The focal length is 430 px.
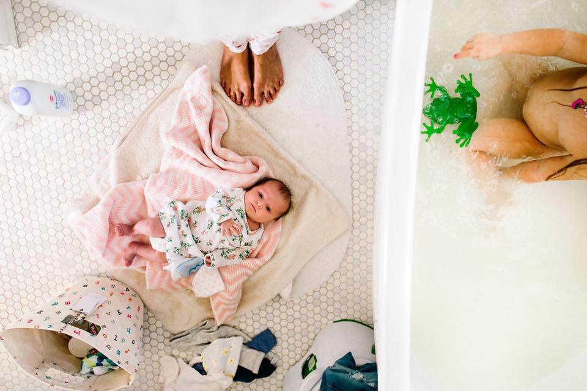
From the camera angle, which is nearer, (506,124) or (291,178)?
(506,124)

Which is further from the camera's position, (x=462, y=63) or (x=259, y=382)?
(x=259, y=382)

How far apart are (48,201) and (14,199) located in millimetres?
116

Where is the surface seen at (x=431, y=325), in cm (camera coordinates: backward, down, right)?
(-120, 37, 39)

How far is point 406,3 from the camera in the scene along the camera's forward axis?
79 centimetres

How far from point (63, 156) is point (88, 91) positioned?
0.23m

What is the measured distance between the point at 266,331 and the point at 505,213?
859mm

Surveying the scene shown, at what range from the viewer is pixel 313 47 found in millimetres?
1402

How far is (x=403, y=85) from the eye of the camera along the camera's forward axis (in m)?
0.81

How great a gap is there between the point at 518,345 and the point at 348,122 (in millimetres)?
890

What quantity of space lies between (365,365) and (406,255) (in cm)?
59

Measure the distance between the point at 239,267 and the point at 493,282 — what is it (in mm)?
795

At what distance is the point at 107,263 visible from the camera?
136cm

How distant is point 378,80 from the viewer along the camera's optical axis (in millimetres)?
1419

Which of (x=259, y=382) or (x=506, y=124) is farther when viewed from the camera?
(x=259, y=382)

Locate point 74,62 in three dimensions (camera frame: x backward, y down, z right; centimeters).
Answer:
(-140, -44, -72)

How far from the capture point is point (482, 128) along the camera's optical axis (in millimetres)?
1206

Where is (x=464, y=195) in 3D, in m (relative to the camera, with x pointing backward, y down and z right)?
(-1.24, 0.00, 0.50)

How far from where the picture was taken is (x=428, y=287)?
4.00ft

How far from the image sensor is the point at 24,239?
1460 mm

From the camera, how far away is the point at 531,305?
1.33 m
